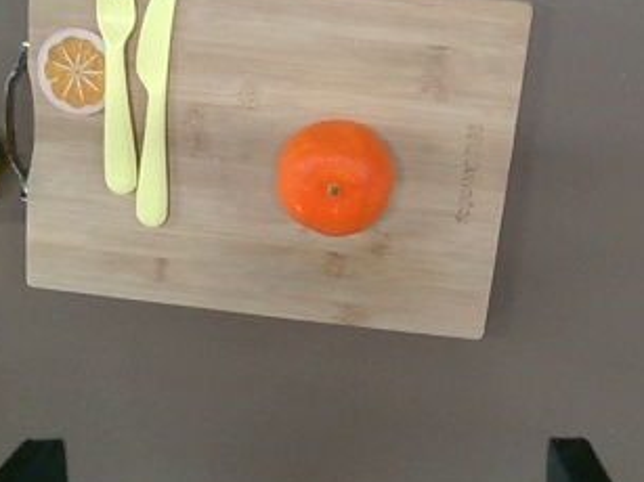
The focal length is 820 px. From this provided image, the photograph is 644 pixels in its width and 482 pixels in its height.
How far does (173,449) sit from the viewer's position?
2.088 feet

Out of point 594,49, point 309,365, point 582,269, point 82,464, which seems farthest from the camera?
point 82,464

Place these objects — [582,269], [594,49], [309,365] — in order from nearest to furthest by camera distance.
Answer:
[594,49], [582,269], [309,365]

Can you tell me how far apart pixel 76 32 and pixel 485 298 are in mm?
329

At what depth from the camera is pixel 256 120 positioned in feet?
1.777

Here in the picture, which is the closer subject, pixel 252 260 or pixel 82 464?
pixel 252 260

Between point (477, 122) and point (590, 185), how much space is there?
0.092 metres

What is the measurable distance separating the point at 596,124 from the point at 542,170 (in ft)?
0.156

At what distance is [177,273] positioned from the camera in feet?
1.909

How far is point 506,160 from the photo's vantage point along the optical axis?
0.537 metres

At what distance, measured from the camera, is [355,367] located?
1.979ft

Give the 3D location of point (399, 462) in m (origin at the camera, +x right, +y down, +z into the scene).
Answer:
(0.059, 0.163, 0.624)

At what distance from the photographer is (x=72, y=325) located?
2.005ft

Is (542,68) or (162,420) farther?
(162,420)

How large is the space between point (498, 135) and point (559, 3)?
0.095 metres

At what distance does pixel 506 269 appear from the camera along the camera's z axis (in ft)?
1.871

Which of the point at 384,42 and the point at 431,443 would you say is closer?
the point at 384,42

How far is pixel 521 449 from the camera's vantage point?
0.613m

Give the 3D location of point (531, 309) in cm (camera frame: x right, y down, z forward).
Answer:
(14.9, 4.8, 57.8)

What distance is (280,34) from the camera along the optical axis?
0.521 m

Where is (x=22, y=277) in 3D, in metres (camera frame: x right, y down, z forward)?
(-0.216, 0.025, 0.602)

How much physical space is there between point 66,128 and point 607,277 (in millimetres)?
387

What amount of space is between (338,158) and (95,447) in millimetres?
314
